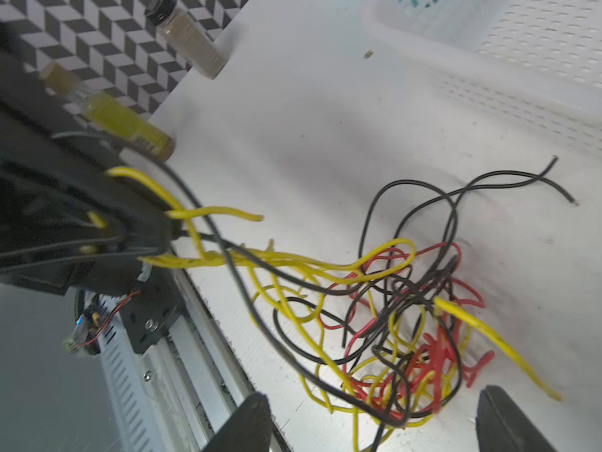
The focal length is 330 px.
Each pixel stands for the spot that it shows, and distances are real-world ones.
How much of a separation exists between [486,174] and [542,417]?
17.3 cm

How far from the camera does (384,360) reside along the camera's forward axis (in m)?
0.222

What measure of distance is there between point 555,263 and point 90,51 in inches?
27.32

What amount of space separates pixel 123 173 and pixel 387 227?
0.230 meters

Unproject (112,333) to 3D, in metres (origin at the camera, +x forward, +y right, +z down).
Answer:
(0.456, -0.226, 0.124)

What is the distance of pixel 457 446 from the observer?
0.210 metres

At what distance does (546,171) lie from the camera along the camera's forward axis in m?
0.240

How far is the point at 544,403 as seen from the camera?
19.0 centimetres

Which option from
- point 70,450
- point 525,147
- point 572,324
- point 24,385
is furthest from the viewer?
point 24,385

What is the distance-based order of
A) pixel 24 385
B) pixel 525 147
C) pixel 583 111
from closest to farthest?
pixel 583 111
pixel 525 147
pixel 24 385

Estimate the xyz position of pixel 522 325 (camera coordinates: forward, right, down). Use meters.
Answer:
(0.214, 0.157, 0.066)

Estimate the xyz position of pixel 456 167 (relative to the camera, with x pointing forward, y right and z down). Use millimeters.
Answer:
(290, 147, -51)

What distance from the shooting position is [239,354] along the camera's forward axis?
342 millimetres

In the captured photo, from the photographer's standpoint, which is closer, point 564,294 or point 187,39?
point 564,294

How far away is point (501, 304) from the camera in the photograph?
0.227 m

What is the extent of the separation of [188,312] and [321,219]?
183mm

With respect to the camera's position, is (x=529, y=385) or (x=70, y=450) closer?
(x=529, y=385)

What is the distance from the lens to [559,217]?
0.226 meters

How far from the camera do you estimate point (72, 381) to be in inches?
17.86

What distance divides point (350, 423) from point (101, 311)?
0.365m

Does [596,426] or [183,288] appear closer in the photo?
[596,426]

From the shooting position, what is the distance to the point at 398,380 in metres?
0.214

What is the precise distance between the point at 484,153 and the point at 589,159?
0.079 metres
